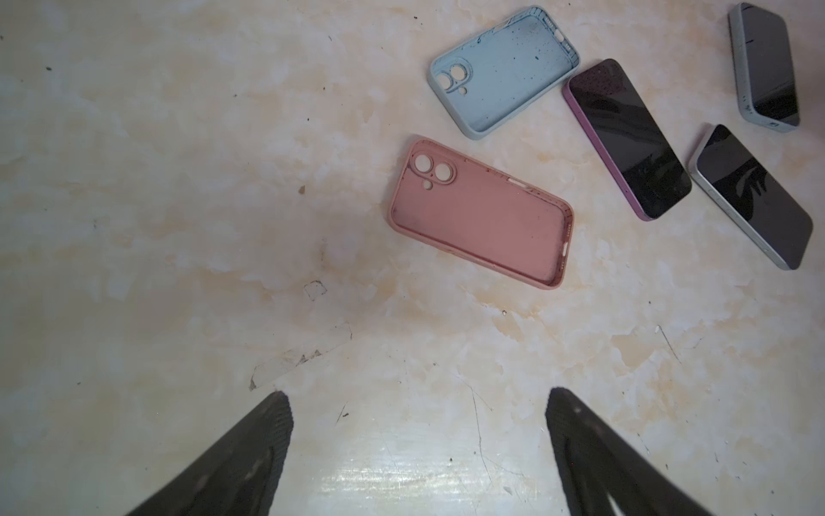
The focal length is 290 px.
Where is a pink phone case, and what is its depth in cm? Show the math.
Location: (479, 216)
Edges: (398, 179), (568, 249)
Apparent size = sqrt((568 - 398)^2 + (249 - 179)^2) = 184 px
Physical size ≈ 15.3 cm
Depth = focal length * physical size / apparent size = 290 * 15.3 / 184 = 24.1 cm
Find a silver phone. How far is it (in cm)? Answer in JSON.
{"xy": [723, 167], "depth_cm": 28.9}
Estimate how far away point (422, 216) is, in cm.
22.6
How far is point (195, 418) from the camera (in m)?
0.174
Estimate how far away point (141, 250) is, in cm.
18.5
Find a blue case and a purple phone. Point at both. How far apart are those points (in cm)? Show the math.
Blue case: pixel (502, 69), depth ≈ 26.8 cm
Purple phone: pixel (606, 102), depth ≈ 27.6 cm
Offset in the image plane ≈ 10.5 cm
Depth offset = 27.6 - 26.8 = 0.8 cm
Total distance = sqrt(offset in the image plane^2 + depth offset^2) = sqrt(10.5^2 + 0.8^2) = 10.5 cm
